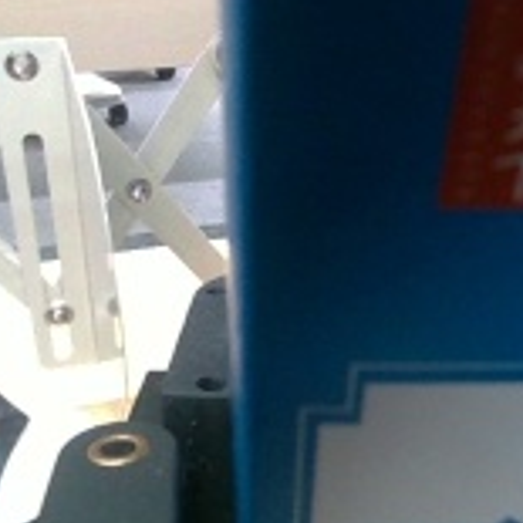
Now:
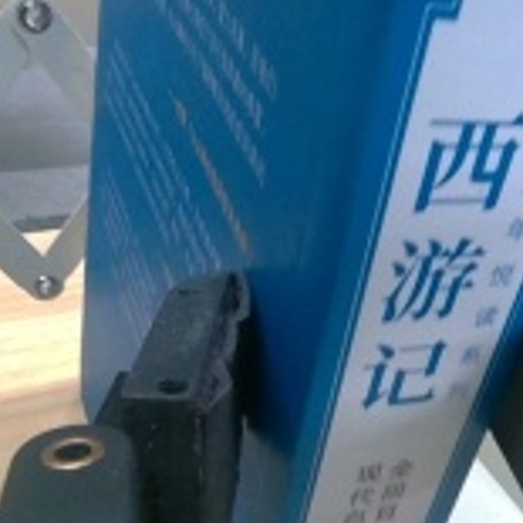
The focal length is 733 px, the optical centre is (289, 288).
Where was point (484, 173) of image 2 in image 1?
moved
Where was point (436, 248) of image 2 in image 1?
moved
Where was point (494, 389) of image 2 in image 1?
on the gripper
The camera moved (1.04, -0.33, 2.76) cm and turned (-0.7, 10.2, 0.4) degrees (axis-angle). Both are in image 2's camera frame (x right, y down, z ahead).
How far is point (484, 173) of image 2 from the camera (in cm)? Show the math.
Same point in image 1: it moved, so can't triangulate
Depth by eye ≈ 7.1 cm
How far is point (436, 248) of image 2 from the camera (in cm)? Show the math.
Same point in image 1: it moved, so can't triangulate
Depth by eye ≈ 7.5 cm
